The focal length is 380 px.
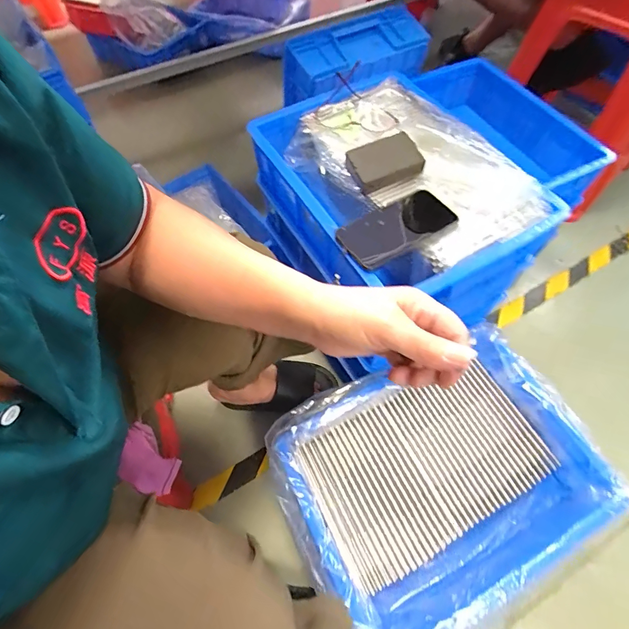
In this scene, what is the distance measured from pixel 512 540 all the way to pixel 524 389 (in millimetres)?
223

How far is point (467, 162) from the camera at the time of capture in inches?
21.00

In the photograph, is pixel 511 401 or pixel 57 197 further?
pixel 511 401

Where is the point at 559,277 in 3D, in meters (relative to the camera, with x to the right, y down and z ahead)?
(0.599, -0.090, 0.926)

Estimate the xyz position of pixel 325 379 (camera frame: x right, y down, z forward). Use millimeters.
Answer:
(23, 133, 776)

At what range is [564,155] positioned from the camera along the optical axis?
798 millimetres

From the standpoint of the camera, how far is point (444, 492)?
566 millimetres

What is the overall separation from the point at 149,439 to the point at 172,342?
0.260 meters

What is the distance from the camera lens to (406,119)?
601 millimetres

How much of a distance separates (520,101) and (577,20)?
24.9cm

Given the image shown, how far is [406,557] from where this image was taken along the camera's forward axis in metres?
0.527

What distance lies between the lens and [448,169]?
545 millimetres

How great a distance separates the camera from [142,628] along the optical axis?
252mm

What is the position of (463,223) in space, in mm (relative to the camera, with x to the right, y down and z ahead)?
(202, -123, 511)

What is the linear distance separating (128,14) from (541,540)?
1.673 meters

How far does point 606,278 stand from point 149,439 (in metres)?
1.102

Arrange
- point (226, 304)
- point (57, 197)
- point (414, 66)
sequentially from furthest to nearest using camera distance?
point (414, 66), point (226, 304), point (57, 197)

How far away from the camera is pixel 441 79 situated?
0.871m

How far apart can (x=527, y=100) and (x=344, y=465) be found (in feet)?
2.685

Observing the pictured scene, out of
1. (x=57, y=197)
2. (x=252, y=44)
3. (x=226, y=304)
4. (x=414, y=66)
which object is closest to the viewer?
(x=57, y=197)

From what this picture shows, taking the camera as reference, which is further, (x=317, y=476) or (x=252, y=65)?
(x=252, y=65)

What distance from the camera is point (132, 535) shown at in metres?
0.311

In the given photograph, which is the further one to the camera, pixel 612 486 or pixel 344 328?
pixel 612 486
